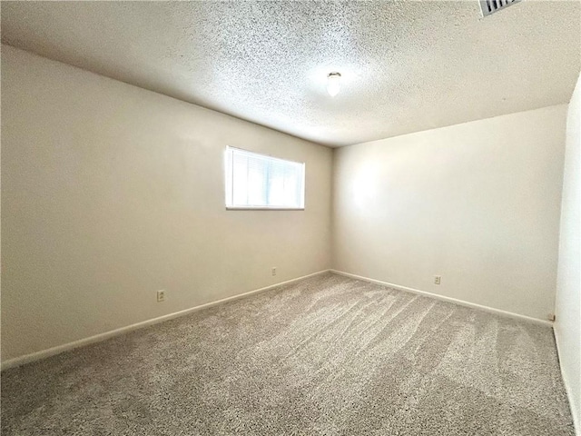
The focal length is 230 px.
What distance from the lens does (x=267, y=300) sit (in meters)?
3.05

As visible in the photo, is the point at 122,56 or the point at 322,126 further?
the point at 322,126

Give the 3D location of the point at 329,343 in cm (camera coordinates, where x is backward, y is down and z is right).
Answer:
(-209, 114, 36)

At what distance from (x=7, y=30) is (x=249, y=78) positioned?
155 cm

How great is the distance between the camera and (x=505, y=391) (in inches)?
61.4

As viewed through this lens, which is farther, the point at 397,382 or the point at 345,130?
the point at 345,130

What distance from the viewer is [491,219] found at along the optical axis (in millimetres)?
2773

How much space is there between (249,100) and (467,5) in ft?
6.04

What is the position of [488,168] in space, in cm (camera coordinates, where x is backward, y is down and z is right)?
(-277, -59, 238)

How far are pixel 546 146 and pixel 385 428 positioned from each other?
3.13 metres

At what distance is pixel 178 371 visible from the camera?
1.70 m

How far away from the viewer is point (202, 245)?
2719 millimetres

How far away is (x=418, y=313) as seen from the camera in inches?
106

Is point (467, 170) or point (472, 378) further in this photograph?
point (467, 170)

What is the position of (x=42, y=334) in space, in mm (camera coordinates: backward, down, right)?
(-1809, 915, -1947)

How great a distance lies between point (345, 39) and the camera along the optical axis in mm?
1519

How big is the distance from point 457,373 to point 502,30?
233 cm

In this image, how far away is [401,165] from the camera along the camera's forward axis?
351 centimetres

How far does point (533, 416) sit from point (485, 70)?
7.80 feet

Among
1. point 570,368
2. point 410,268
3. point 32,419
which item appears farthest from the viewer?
point 410,268

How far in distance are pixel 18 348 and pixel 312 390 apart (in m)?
2.19

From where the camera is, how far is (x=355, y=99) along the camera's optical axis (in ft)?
7.77

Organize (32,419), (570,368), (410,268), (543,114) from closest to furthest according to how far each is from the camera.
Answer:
1. (32,419)
2. (570,368)
3. (543,114)
4. (410,268)
